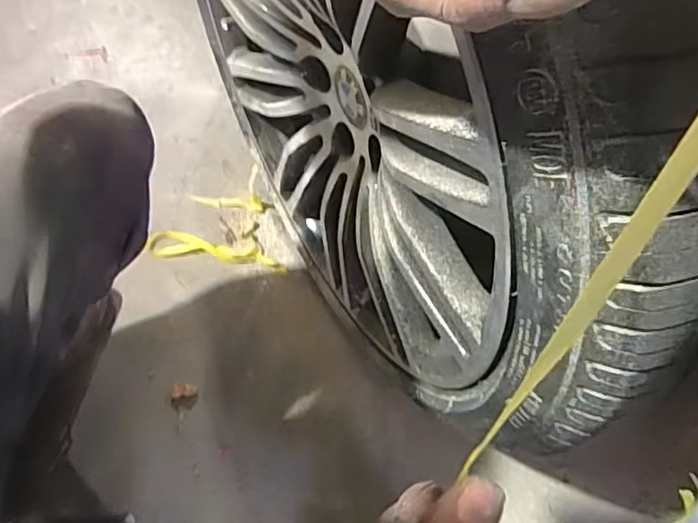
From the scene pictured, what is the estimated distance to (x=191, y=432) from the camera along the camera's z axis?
2.178 ft

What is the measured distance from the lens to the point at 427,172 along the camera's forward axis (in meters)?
0.36

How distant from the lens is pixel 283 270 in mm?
775

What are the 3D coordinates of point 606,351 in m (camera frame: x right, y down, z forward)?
(0.124, 0.044, 0.277)

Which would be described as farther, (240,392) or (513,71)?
(240,392)

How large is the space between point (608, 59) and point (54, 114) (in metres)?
0.38

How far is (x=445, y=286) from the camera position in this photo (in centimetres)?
39.4

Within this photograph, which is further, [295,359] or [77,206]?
[295,359]

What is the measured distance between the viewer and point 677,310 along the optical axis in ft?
0.85

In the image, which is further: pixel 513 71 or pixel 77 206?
pixel 77 206

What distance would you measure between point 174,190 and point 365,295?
1.266ft

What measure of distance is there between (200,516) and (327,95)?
0.46 m

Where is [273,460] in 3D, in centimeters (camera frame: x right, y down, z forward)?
(-8.6, 22.6, 64.6)

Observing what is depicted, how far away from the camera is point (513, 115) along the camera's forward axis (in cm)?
24.0

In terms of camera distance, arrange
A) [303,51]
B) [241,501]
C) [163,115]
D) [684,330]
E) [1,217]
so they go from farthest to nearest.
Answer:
1. [163,115]
2. [241,501]
3. [303,51]
4. [1,217]
5. [684,330]

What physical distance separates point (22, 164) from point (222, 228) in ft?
1.32

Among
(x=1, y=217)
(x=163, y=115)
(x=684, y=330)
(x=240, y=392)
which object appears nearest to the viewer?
(x=684, y=330)

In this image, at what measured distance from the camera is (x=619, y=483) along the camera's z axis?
620mm

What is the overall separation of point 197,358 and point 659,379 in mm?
543

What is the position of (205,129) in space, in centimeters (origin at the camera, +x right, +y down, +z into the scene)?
(-23.0, -21.2, 91.5)

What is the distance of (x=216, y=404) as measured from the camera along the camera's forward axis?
68.1 centimetres

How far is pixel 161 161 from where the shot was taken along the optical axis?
2.886 ft

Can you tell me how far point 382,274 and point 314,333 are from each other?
24.7cm
